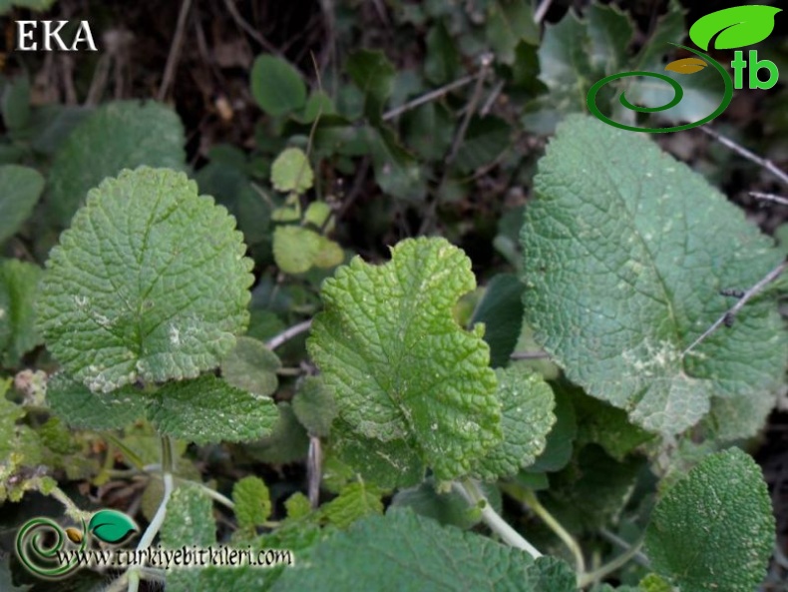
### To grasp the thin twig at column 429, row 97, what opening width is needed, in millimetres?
Approx. 3 millimetres.

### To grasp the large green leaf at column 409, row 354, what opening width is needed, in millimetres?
Approx. 45 millimetres.

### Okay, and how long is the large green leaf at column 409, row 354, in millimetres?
Approx. 67 millimetres.

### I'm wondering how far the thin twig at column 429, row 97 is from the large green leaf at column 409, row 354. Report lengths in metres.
Approx. 0.181 metres.

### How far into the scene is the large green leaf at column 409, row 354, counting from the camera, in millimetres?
Approx. 343 millimetres.

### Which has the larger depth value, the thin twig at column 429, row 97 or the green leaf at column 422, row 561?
The thin twig.

